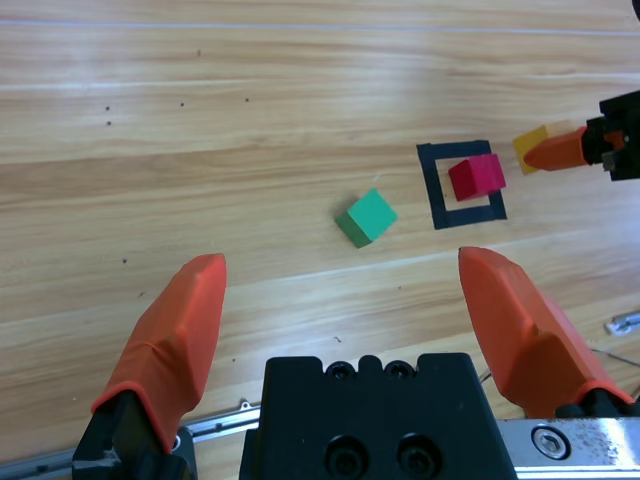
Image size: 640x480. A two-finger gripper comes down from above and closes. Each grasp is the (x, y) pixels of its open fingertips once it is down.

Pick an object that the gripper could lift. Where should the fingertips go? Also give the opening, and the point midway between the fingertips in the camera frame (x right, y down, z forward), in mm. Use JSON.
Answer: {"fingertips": [[341, 199], [382, 242]], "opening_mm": 63, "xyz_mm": [46, -23, 416]}

